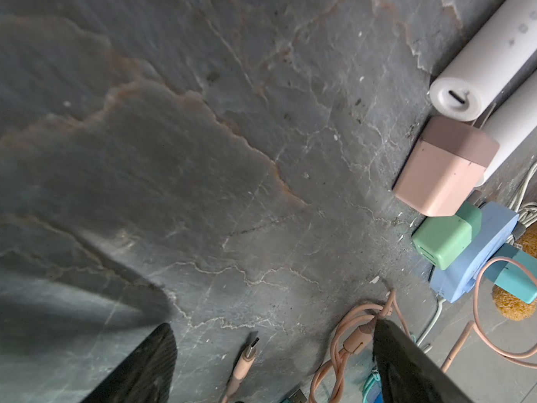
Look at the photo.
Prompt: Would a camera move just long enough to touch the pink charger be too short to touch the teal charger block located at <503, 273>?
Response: yes

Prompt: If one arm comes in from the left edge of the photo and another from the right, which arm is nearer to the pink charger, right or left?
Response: right

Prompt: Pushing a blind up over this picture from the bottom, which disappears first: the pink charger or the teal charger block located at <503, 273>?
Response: the teal charger block

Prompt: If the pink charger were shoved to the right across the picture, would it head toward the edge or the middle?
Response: the edge

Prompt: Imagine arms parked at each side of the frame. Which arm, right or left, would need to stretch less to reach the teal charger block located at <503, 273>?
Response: right

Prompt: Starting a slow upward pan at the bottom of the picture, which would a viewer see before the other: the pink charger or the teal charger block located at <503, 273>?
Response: the teal charger block

